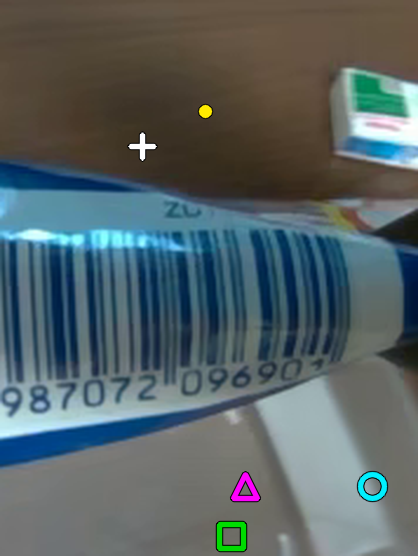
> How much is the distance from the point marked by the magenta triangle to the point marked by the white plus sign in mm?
193
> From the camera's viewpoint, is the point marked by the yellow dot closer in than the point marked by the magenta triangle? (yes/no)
No
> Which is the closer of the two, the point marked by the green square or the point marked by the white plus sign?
point marked by the green square
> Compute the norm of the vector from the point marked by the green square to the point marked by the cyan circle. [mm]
65
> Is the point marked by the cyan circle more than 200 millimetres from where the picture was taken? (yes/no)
Yes
